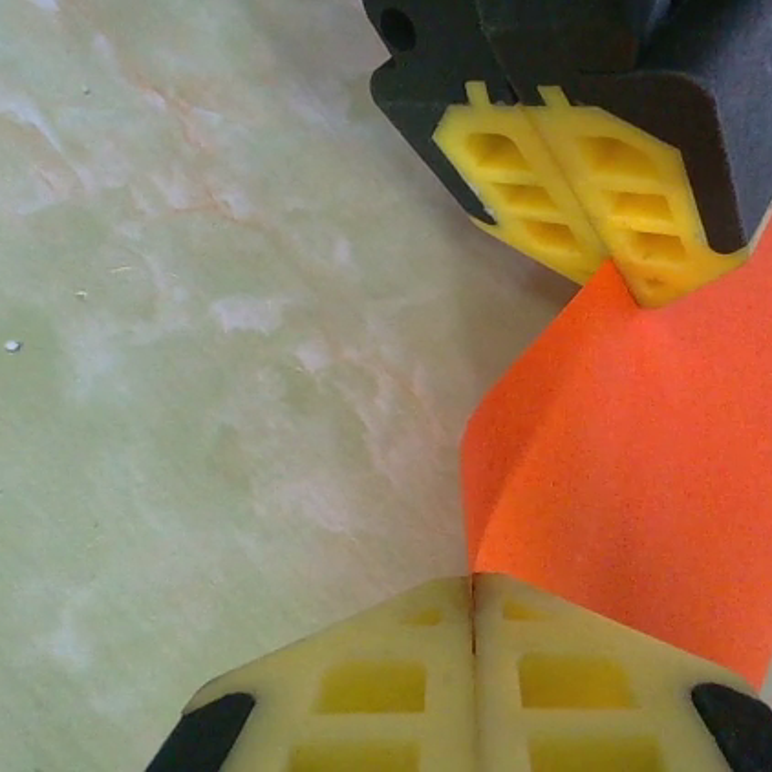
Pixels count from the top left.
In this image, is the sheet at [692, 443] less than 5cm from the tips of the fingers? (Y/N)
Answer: N.
